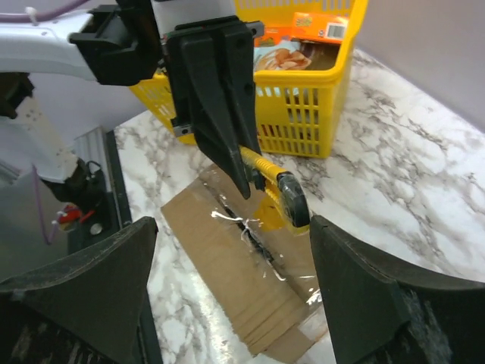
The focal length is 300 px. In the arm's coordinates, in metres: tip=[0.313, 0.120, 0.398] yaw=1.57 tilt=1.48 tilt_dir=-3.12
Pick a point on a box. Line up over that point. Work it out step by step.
Box: at (275, 314)
Where the gripper would land: (289, 309)
Offset right in the image ≈ -0.015 m
Offset up in the image ≈ -0.003 m
Image right, in the arm's axes = (cos(yaw), sin(yaw)) = (cos(1.57), sin(1.57)) = (0.001, 1.000)
Image up, in the arm's axes = (-sin(yaw), cos(yaw)) = (-1.000, 0.001)
Move = offset right × image right + offset up × image up = -0.015 × (0.001, 1.000) + (-0.003) × (-1.000, 0.001) = (0.003, -0.015) m
Target = tip + move = (0.313, 0.120) + (0.003, -0.015) = (0.316, 0.105) m
Length of the move = √(0.003² + (-0.015)²) = 0.015 m
Already lined up (within 0.02 m)? 0.015 < 0.02, so yes
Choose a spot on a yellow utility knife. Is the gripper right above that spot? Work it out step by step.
Yellow utility knife: at (283, 189)
Where the gripper would land: (289, 309)
Offset right in the image ≈ 0.028 m (measured in the arm's xy plane; from this camera angle, the point appears left of the landing spot)
Offset up in the image ≈ 0.014 m
Image right, in the arm's axes = (cos(yaw), sin(yaw)) = (cos(1.57), sin(1.57)) = (0.001, 1.000)
Image up, in the arm's axes = (-sin(yaw), cos(yaw)) = (-1.000, 0.001)
Move = offset right × image right + offset up × image up = 0.028 × (0.001, 1.000) + 0.014 × (-1.000, 0.001) = (-0.014, 0.028) m
Target = tip + move = (0.313, 0.120) + (-0.014, 0.028) = (0.299, 0.148) m
Length of the move = √((-0.014)² + 0.028²) = 0.031 m
Lined up (within 0.02 m)? 0.031 ≥ 0.02, so no
